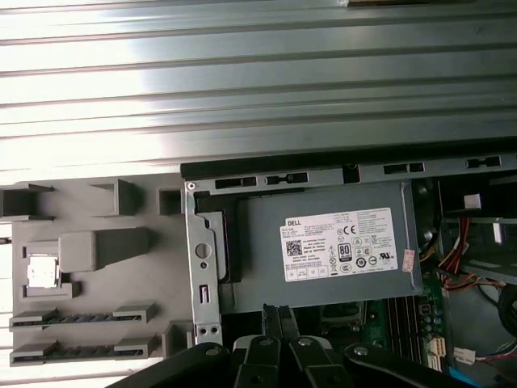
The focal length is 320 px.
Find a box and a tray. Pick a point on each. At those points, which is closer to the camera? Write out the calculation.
Box: pixel (323, 250), depth ≈ 21.7 cm
Tray: pixel (104, 243), depth ≈ 24.4 cm
Comparison: 21.7 < 24.4
Closer: box
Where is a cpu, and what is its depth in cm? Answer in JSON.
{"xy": [41, 271], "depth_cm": 34.9}
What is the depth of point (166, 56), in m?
0.386
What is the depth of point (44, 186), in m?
0.368
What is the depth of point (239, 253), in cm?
21.1
